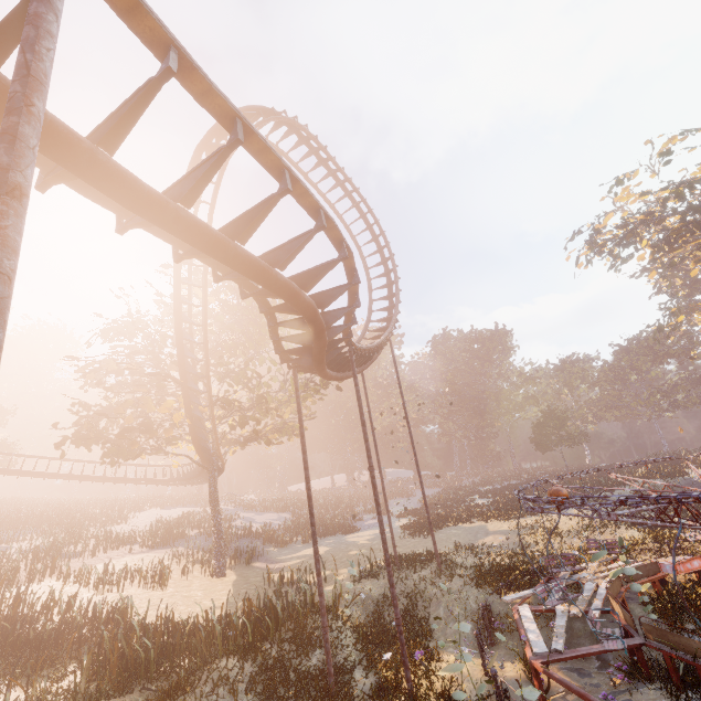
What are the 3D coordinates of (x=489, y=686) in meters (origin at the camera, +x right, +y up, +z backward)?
(3.59, -8.67, -9.14)

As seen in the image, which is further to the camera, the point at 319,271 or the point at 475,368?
the point at 475,368

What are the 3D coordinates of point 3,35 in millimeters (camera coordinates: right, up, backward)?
(-2644, 2400, -2692)

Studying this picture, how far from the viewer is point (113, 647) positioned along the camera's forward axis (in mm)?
12036

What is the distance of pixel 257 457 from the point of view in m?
63.0

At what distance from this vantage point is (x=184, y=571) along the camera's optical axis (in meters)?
20.6

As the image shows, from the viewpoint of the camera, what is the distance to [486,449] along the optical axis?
230ft

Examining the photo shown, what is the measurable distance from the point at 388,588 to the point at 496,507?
18.2 meters

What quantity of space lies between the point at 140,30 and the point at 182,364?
16071 mm

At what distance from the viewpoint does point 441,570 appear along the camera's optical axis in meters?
16.0

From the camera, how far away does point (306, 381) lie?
2574 centimetres

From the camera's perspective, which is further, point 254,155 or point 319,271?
point 319,271

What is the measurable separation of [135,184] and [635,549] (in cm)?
2263

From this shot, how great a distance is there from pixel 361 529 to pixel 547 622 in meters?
22.5

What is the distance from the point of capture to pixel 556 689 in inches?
352

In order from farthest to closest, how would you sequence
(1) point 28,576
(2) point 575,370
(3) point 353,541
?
(2) point 575,370 > (3) point 353,541 > (1) point 28,576

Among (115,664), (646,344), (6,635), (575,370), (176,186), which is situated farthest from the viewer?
(575,370)

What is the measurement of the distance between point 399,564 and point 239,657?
29.5 feet

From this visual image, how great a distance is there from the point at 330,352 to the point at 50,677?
13433 millimetres

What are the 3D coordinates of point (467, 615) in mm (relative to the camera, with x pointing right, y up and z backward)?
(4169, -9447, -12615)

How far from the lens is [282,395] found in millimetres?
26840

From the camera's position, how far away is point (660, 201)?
29.7 m

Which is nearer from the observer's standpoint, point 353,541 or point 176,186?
point 176,186
